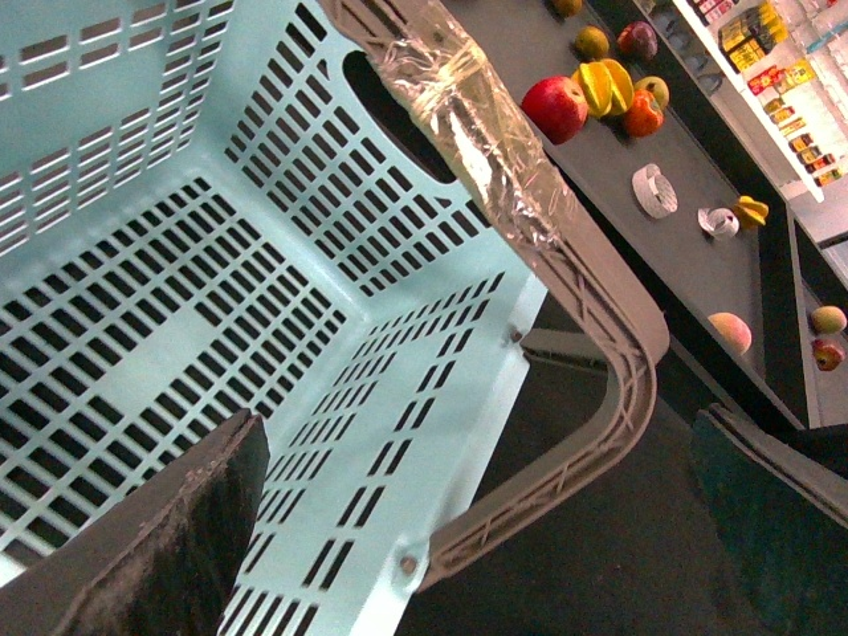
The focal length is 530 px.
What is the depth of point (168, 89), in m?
0.339
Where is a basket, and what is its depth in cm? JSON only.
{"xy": [225, 241], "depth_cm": 42.5}
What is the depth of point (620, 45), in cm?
113.9
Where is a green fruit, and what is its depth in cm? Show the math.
Position in the image: (592, 45)
Edge pixels: (575, 42), (608, 42)
Size in the image = 608 - 575 = 33 px
Physical size ≈ 6.4 cm
Distance from the camera = focal length * physical size / size in the image = 530 * 6.4 / 33 = 102.8 cm
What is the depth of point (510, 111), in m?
0.151
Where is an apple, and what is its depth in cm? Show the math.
Position in the image: (554, 105)
Edge pixels: (536, 84), (580, 128)
Size in the image = sqrt((580 - 536)^2 + (128 - 84)^2) = 62 px
Physical size ≈ 9.4 cm
Distance from the camera = focal length * physical size / size in the image = 530 * 9.4 / 62 = 80.4 cm
